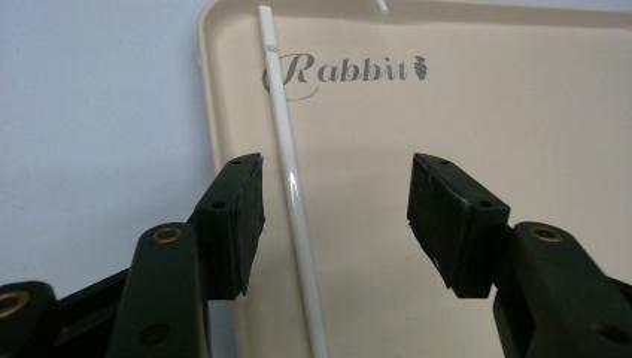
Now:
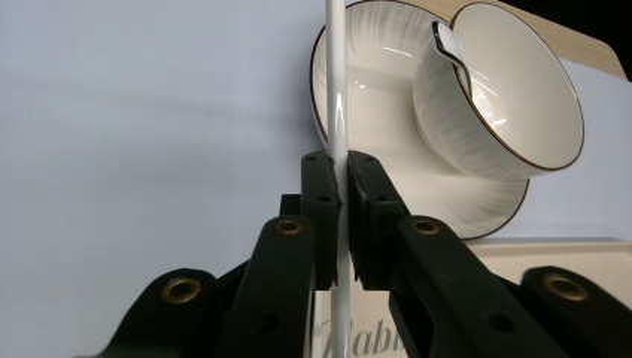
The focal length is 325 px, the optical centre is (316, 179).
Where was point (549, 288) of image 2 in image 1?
on the gripper
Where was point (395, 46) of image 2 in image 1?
out of view
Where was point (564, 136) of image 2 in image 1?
out of view
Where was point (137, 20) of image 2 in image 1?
out of view
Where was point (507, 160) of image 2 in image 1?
out of view
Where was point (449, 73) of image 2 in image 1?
out of view
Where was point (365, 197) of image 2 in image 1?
on the gripper
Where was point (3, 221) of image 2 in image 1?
out of view
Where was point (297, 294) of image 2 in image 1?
on the gripper
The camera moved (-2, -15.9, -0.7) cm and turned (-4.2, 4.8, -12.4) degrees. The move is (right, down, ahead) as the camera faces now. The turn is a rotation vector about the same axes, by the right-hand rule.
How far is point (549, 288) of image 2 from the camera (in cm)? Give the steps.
Match in image 1: it moves with the camera, so can't triangulate
Depth by eye ≈ 5.7 cm
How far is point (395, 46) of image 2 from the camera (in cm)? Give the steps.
Match in image 1: out of view, so can't triangulate
Depth by eye ≈ 25.9 cm
